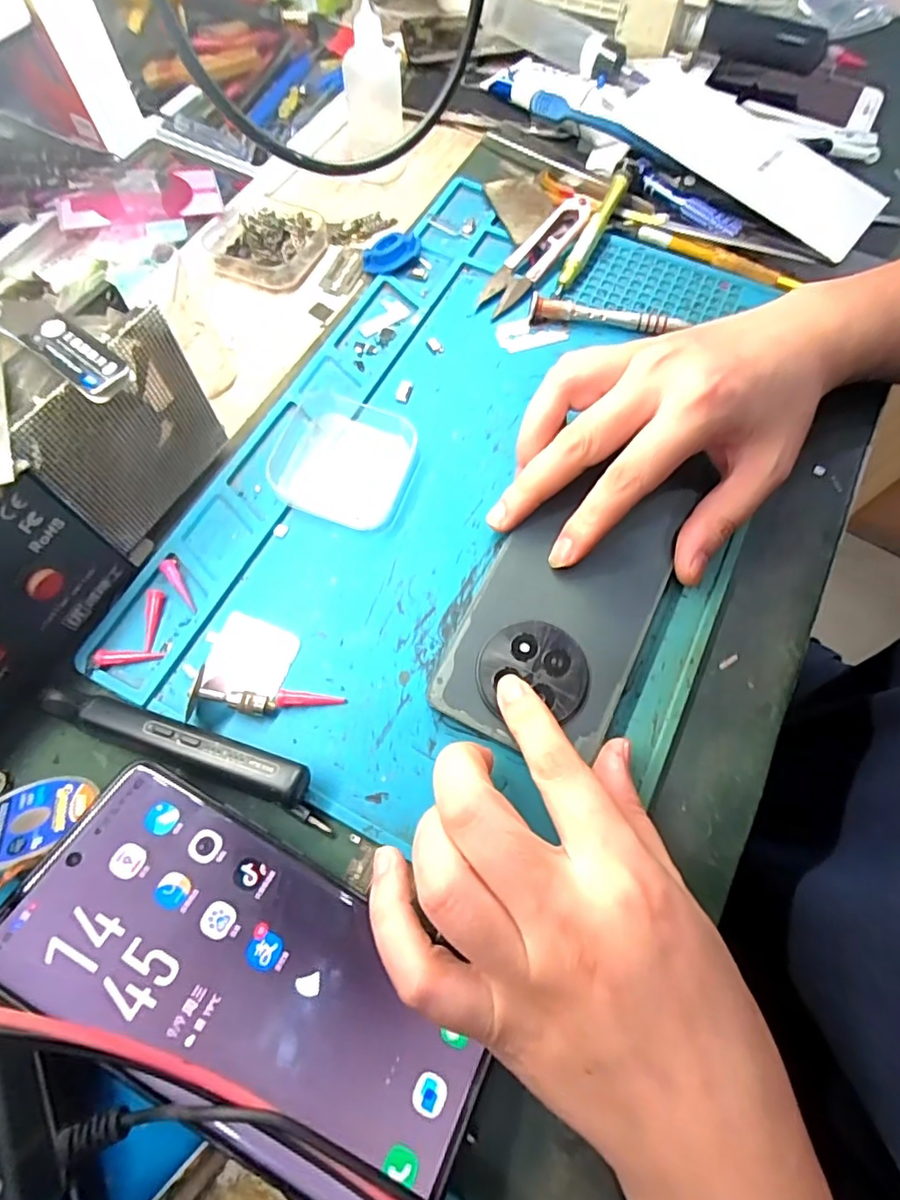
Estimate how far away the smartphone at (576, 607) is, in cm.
25.8
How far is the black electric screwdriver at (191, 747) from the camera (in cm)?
22.9
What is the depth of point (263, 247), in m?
0.331
